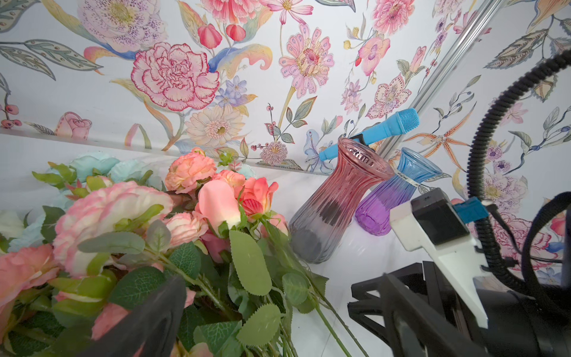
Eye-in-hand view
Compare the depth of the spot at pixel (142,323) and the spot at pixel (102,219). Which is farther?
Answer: spot at pixel (102,219)
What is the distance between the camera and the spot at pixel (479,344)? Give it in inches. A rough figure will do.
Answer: 6
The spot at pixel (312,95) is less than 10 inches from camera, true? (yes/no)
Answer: No.
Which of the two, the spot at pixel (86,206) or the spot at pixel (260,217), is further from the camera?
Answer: spot at pixel (260,217)
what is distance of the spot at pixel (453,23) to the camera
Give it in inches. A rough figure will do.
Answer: 24
